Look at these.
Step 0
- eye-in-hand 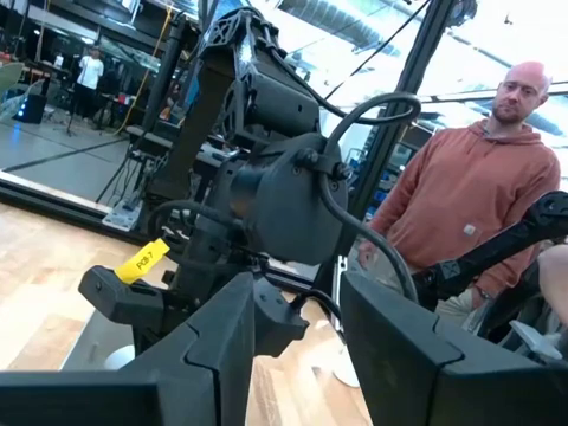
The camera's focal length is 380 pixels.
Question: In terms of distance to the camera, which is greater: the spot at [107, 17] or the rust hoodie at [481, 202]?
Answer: The spot at [107, 17]

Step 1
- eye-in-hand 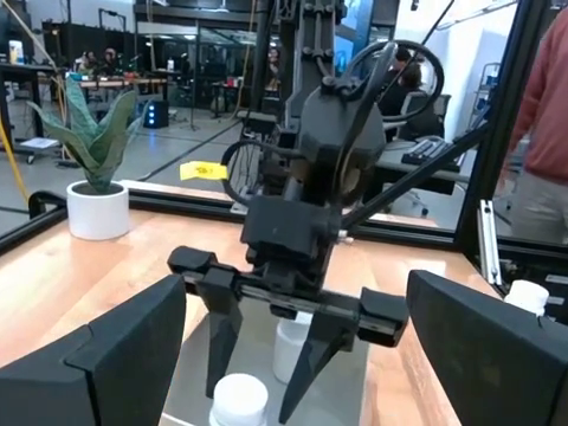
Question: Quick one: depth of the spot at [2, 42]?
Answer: 11.8 feet

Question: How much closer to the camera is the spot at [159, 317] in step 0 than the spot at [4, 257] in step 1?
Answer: 0.9 feet

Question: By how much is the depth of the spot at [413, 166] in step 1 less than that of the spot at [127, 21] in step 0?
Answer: 11.3 feet

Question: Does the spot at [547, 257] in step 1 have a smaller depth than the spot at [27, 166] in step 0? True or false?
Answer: True

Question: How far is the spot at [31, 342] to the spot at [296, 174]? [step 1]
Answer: 1.0 feet

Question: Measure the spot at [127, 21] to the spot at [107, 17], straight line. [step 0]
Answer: 0.8 feet

